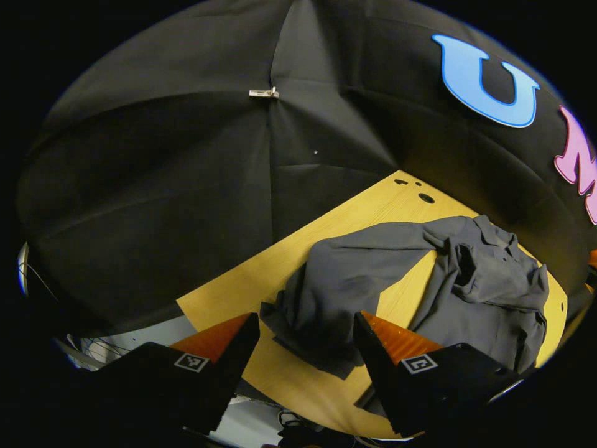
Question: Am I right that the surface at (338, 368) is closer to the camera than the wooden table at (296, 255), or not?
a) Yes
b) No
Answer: a) Yes

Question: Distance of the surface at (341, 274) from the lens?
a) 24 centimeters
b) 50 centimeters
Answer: a) 24 centimeters

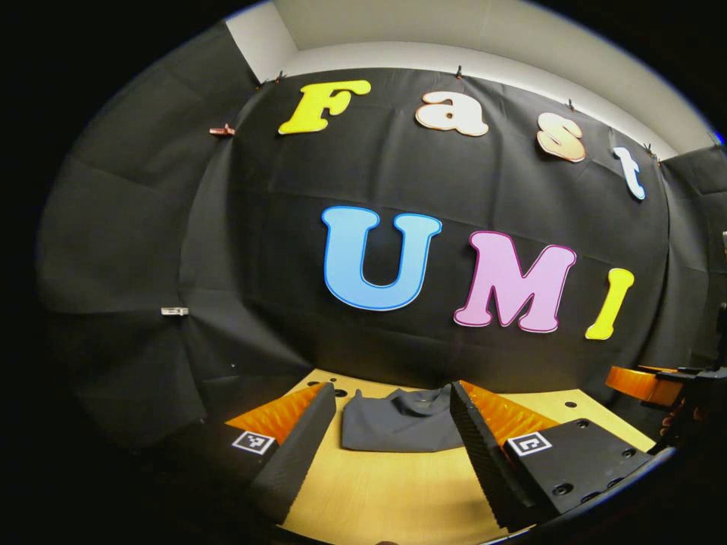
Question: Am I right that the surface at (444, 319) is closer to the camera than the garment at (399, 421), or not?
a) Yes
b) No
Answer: b) No

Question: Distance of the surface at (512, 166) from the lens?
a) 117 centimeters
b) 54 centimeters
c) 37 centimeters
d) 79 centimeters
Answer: b) 54 centimeters

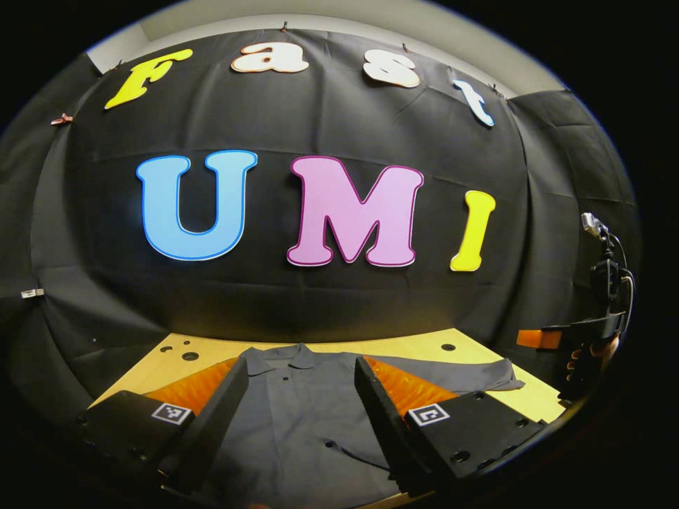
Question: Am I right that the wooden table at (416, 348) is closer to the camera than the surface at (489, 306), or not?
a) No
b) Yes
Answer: b) Yes

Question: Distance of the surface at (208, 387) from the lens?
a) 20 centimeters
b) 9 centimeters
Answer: b) 9 centimeters

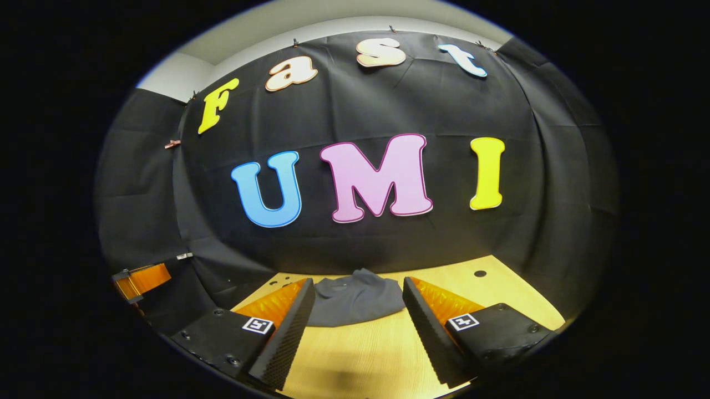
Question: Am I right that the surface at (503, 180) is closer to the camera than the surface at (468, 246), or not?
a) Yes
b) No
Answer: a) Yes

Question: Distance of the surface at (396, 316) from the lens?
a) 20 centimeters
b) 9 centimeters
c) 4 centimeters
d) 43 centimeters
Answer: d) 43 centimeters

